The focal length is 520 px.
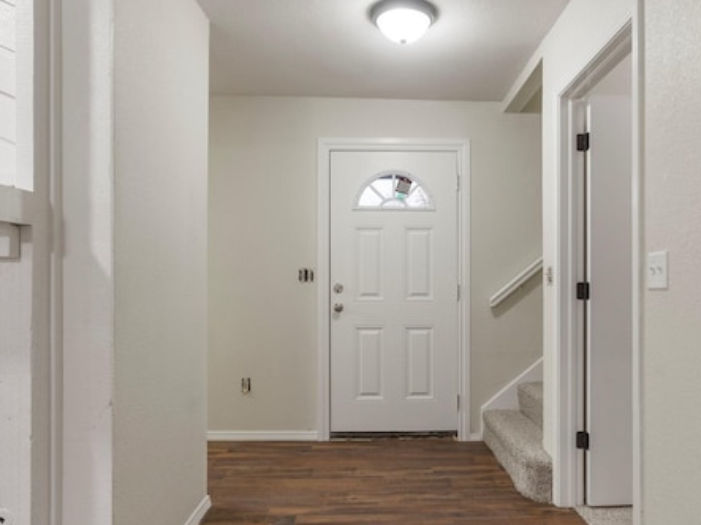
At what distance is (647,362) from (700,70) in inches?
33.6

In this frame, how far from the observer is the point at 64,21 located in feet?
5.46

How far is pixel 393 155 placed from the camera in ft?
11.8

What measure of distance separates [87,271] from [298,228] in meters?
2.04

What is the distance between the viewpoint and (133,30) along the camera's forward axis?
70.7 inches

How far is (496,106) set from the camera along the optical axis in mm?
3574

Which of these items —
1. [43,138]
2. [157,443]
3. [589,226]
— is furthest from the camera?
[589,226]

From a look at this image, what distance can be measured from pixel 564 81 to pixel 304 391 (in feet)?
8.05

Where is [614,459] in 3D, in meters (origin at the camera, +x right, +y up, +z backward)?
(1.23, -0.91, -2.29)

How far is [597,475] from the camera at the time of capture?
2.29 metres

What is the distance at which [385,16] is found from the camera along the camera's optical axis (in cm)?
238

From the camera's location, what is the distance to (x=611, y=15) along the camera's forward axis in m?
1.87

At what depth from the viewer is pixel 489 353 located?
351cm

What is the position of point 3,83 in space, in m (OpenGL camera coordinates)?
(-0.96, 0.50, -1.57)

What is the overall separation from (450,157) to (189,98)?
1.86 metres

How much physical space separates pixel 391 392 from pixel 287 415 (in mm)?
722

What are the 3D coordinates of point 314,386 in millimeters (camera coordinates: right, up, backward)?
(-240, -849, -3559)

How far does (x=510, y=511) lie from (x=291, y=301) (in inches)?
75.8

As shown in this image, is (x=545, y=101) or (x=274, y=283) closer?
(x=545, y=101)

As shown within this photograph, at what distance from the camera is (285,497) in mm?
2574

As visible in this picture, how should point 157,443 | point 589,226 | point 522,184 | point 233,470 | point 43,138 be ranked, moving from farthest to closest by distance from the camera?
point 522,184 → point 233,470 → point 589,226 → point 157,443 → point 43,138

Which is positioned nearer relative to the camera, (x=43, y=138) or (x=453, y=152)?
(x=43, y=138)

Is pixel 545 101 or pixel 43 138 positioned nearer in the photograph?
pixel 43 138
